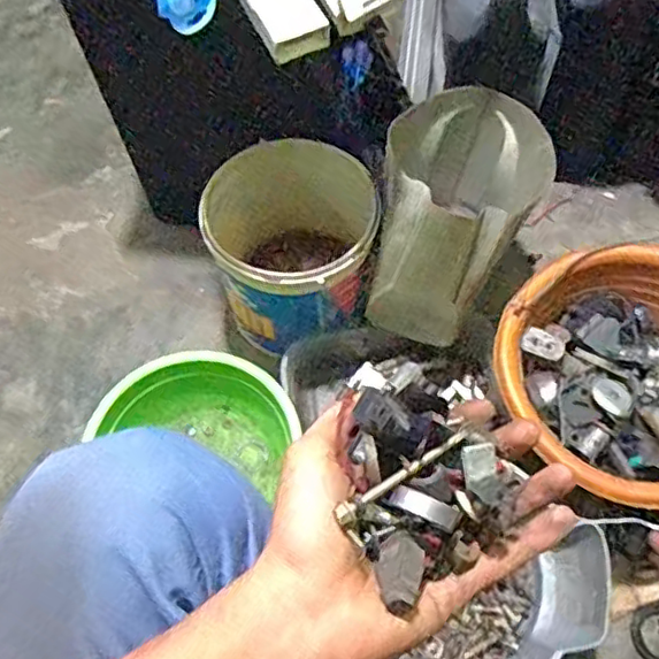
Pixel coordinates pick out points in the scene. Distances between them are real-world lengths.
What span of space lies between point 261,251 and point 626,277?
0.431 meters

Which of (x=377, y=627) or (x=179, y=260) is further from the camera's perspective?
(x=179, y=260)

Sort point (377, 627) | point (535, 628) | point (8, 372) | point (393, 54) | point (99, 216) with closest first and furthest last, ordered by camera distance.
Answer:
point (377, 627)
point (535, 628)
point (393, 54)
point (8, 372)
point (99, 216)

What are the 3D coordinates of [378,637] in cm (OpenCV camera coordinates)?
(2.1, 13.4, 29.8)

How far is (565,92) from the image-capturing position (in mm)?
836

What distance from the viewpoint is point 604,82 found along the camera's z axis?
2.717 ft

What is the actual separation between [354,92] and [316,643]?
0.600 meters

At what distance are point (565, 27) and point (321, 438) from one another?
653 mm

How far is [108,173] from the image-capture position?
39.37 inches

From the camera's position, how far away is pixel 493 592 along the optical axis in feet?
2.258

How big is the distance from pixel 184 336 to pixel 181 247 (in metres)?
0.126

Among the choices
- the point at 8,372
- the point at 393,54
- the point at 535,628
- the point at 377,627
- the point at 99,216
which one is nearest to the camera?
the point at 377,627

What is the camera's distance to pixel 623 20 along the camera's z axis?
0.779m

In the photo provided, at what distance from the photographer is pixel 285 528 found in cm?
30.6

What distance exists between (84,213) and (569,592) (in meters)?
0.775

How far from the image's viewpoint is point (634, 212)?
0.933 metres

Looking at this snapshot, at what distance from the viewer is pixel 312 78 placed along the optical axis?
2.377ft

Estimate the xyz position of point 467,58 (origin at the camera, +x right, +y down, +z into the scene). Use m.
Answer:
(0.144, -0.283, 0.735)

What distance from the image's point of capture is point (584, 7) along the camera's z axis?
767 mm

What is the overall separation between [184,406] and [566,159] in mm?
568

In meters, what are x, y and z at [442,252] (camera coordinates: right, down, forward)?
(0.108, -0.073, 0.668)

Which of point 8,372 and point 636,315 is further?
point 8,372

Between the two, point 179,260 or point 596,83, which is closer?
point 596,83
